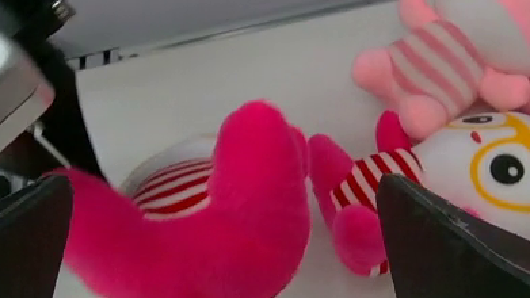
[request] How far must the fingertips go to be at the small magenta toy at pixel 500,165? Reply in plain English.
[reply] Straight-line range from the fingertips to the small magenta toy at pixel 500,165: 26 cm.
[request] From the tips of the fingers, how far is it to the pink animal at pixel 500,22? Answer in a sentence.
[reply] The distance separating the pink animal at pixel 500,22 from the fingertips is 34 cm.
